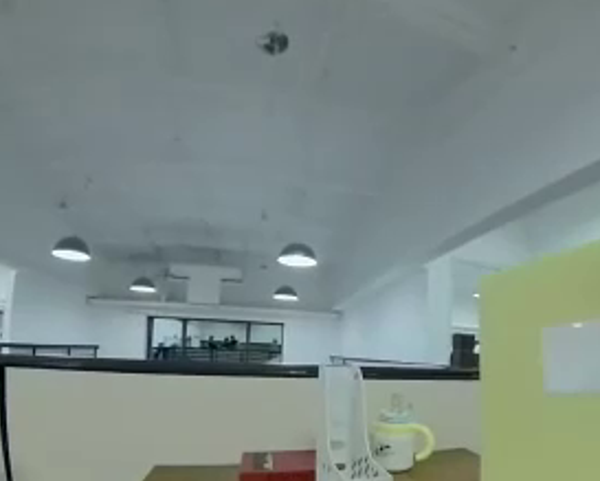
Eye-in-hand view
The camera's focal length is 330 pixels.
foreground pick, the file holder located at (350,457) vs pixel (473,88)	the file holder located at (350,457)
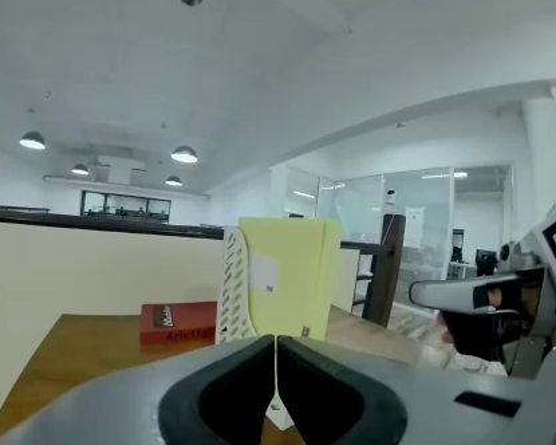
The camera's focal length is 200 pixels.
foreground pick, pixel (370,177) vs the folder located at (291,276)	the folder located at (291,276)
